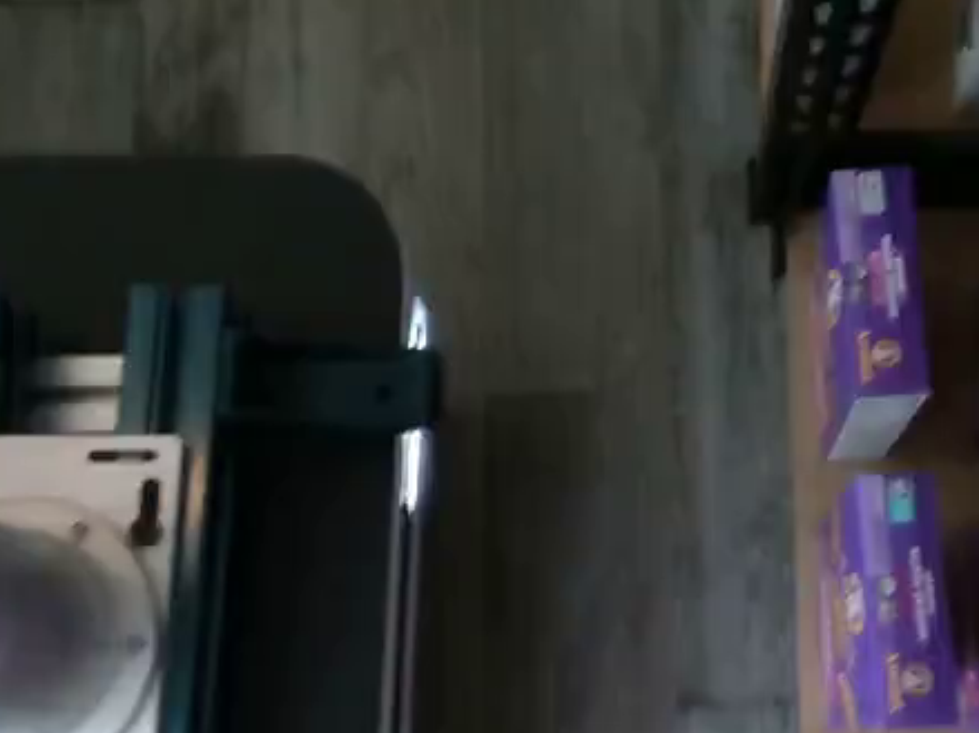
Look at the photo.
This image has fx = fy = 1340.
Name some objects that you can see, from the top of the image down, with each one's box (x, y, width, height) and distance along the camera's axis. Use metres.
- purple box: [821, 169, 109, 290], 0.761 m
- purple box: [821, 472, 138, 259], 0.726 m

